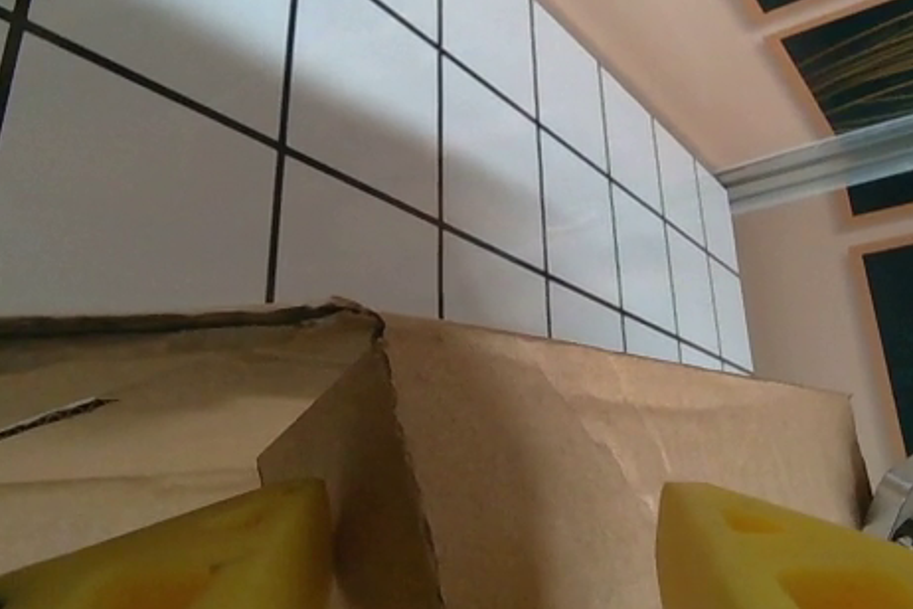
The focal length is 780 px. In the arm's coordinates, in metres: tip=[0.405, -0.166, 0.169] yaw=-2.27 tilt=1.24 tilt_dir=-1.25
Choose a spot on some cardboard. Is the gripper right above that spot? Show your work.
Cardboard: at (497, 465)
Where the gripper would land: (488, 519)
Error right in the picture: about 0.004 m
Error up in the picture: about 0.007 m
Picture right, in the arm's axes = (cos(yaw), sin(yaw)) = (cos(-2.27), sin(-2.27)) = (-0.644, -0.765)
Picture up, in the arm's axes = (-sin(yaw), cos(yaw)) = (0.765, -0.644)
Move = error right * picture right + error up * picture up = 0.004 * (-0.644, -0.765) + 0.007 * (0.765, -0.644) = (0.003, -0.008) m
New position = tip + move = (0.405, -0.166) + (0.003, -0.008) = (0.408, -0.174) m
Length of the move = sqrt(0.003^2 + (-0.008)^2) = 0.009 m
Lined up (within 0.02 m)? 0.009 < 0.02, so yes
